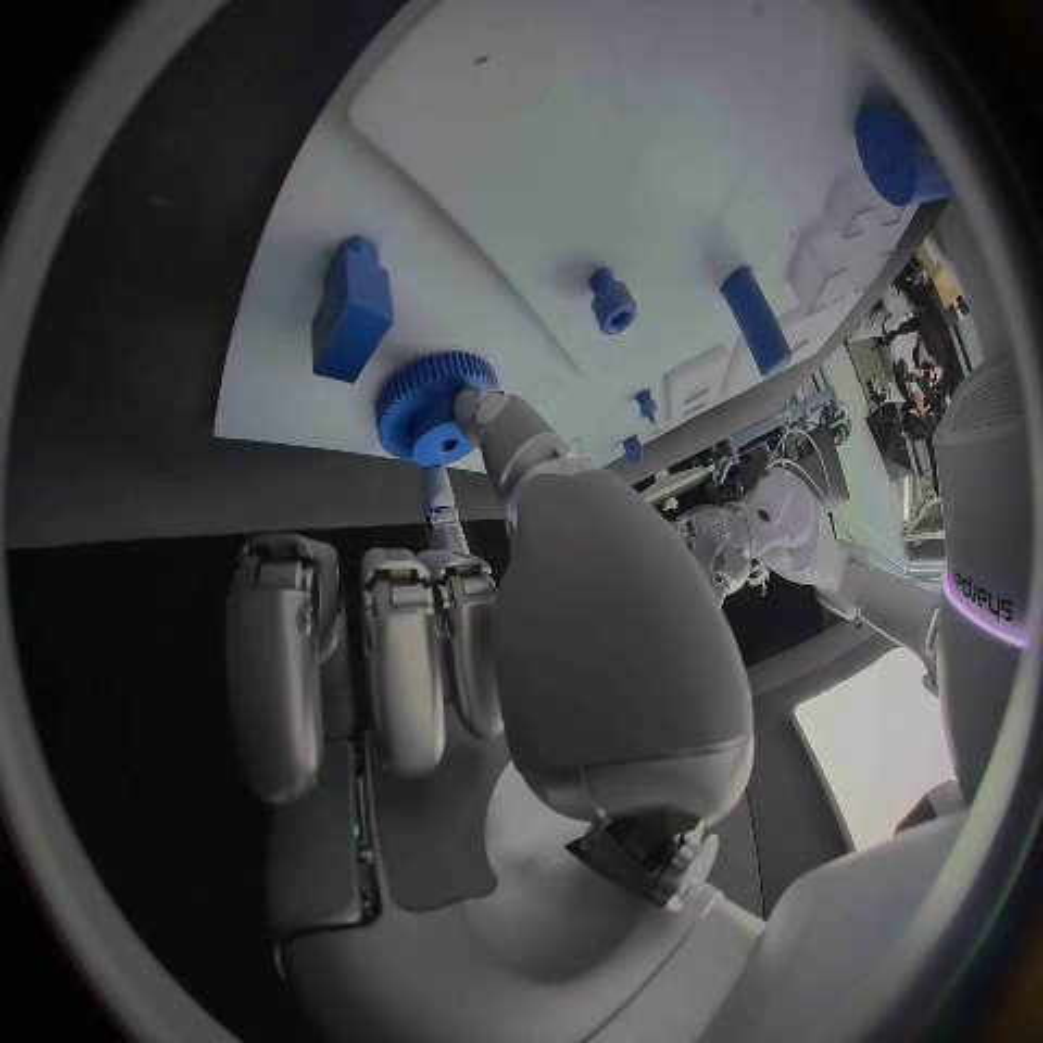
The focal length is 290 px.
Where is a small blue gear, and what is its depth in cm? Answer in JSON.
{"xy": [413, 407], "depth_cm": 11.1}
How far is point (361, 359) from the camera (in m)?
0.061
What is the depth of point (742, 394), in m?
0.315
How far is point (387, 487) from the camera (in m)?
0.215
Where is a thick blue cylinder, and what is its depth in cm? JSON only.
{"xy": [750, 309], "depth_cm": 8.2}
